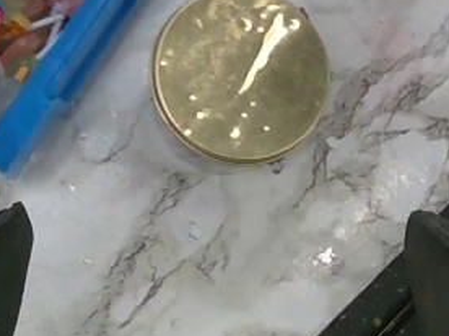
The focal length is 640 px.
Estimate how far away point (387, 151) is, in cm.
37.0
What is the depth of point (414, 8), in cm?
38.8
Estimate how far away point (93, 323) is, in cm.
32.5
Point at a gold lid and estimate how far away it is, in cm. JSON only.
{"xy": [243, 72], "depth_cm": 29.1}
